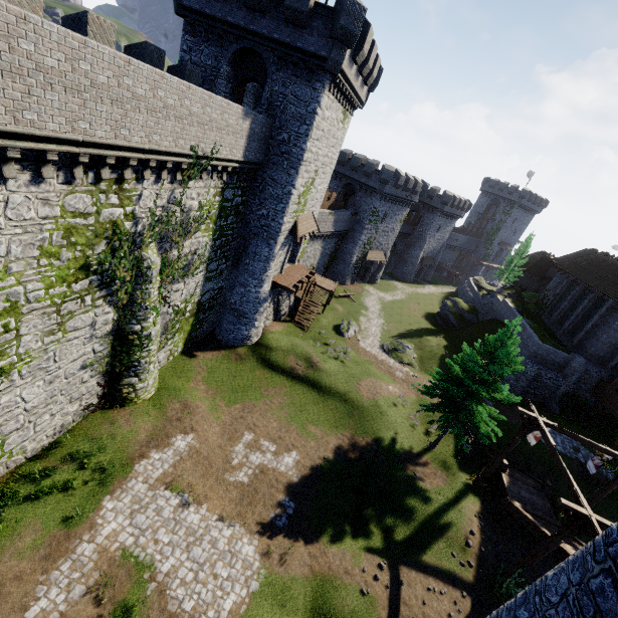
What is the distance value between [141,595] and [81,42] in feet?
57.9

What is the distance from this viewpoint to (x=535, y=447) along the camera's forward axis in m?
25.0

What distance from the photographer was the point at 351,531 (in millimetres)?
16708

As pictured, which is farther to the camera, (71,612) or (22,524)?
(22,524)

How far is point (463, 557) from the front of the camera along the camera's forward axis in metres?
16.7

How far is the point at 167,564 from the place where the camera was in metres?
12.6

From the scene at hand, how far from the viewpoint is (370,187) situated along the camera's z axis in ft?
143

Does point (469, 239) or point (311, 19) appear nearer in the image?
point (311, 19)

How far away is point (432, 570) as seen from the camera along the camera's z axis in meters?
15.8

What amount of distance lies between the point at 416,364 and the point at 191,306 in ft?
80.2

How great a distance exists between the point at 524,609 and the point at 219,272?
22.3m

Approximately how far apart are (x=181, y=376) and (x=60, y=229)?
517 inches

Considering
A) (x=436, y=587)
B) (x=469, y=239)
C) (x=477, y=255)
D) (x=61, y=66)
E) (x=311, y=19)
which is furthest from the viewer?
(x=477, y=255)

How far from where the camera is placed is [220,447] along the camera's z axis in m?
18.1

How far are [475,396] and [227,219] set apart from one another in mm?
19707

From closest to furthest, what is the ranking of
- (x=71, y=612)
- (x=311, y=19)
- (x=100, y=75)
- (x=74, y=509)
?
1. (x=100, y=75)
2. (x=71, y=612)
3. (x=74, y=509)
4. (x=311, y=19)

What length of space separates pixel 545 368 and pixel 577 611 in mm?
31989

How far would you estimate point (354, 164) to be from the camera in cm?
4424

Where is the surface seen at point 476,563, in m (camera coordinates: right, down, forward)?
(8.90, 13.48, 16.74)

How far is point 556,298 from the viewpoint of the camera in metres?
39.0

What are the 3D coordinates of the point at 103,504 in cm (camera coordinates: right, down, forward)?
(-861, 821, 1349)

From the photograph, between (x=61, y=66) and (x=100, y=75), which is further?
(x=100, y=75)

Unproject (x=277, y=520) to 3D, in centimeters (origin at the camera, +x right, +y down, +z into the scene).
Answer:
(-152, 1038, 1570)
